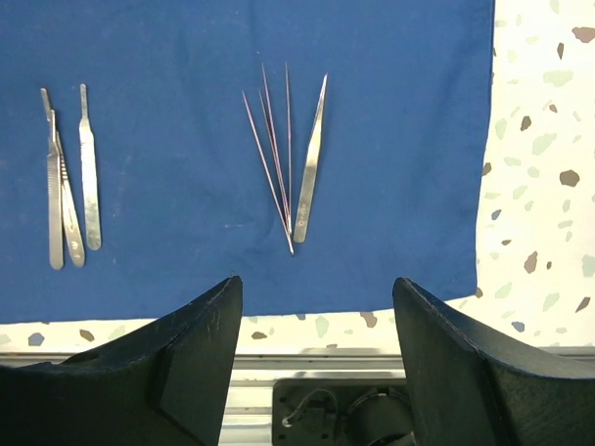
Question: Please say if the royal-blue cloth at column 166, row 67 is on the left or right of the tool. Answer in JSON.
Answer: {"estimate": "left"}

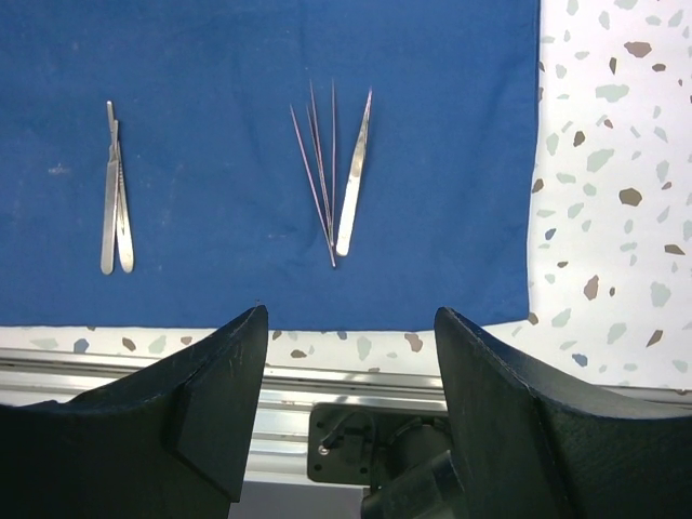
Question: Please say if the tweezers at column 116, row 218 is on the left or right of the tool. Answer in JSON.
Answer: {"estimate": "left"}

